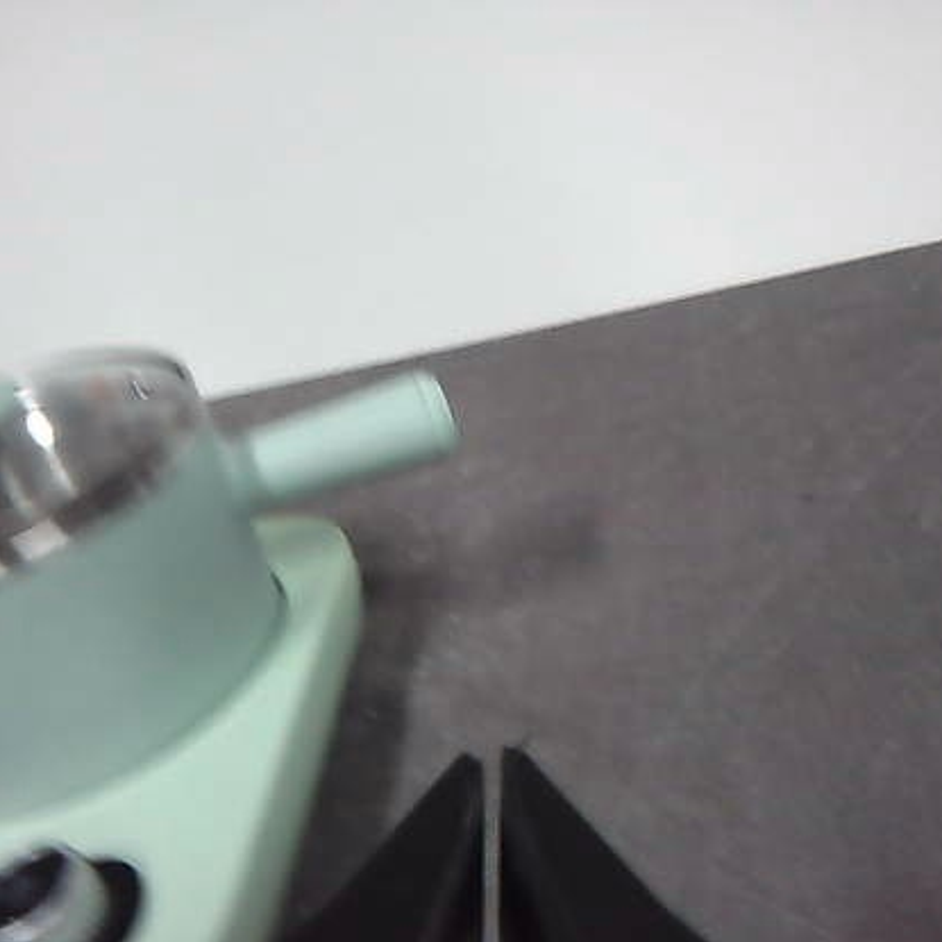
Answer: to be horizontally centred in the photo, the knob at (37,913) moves right.
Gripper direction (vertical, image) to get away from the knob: up.
